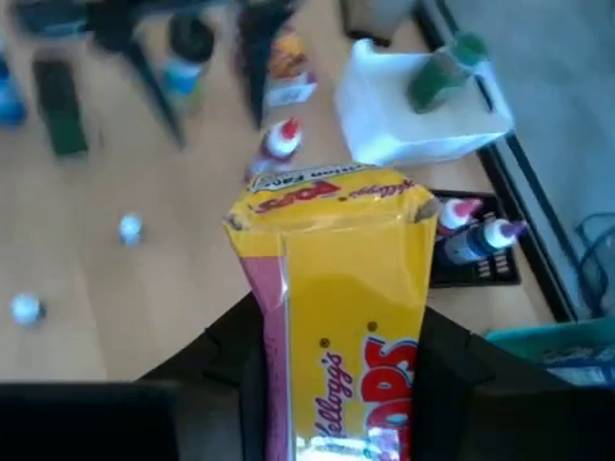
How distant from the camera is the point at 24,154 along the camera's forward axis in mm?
382

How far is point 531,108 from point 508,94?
0.466ft

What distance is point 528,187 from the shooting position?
6.244 feet

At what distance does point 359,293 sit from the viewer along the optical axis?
7.3 centimetres

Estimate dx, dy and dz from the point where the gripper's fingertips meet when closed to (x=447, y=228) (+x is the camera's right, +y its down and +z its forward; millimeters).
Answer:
(137, -20, 323)

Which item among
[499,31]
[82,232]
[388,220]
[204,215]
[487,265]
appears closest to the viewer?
[388,220]

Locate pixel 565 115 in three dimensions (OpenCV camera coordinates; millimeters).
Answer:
(1320, -588, 2174)

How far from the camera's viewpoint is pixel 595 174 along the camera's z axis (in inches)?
82.67

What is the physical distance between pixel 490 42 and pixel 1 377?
7.972 ft

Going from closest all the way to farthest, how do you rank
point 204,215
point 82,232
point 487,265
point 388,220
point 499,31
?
point 388,220, point 82,232, point 204,215, point 487,265, point 499,31

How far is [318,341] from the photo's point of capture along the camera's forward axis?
0.244 ft

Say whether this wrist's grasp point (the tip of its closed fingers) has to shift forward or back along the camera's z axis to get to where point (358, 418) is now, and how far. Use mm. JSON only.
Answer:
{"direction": "back", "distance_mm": 34}

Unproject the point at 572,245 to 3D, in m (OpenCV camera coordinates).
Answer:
(1.159, 0.065, 1.869)

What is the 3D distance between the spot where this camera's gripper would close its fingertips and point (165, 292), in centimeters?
31.5

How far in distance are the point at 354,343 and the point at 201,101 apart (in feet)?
1.470

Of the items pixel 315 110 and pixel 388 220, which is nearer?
pixel 388 220

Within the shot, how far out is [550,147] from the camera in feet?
6.709

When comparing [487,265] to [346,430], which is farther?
[487,265]

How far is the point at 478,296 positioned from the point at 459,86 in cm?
26.8

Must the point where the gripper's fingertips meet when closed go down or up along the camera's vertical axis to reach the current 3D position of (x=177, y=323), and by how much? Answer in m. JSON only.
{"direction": "down", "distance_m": 0.069}

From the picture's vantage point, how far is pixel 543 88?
2183 millimetres

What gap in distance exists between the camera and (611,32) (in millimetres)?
2611

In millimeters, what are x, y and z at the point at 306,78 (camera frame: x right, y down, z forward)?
(-1, -176, 482)

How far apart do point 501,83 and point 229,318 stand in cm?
233.8

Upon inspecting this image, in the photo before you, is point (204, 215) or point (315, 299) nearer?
point (315, 299)

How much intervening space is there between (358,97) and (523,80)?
6.745ft

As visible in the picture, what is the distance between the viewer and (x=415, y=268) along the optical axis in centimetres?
7.4
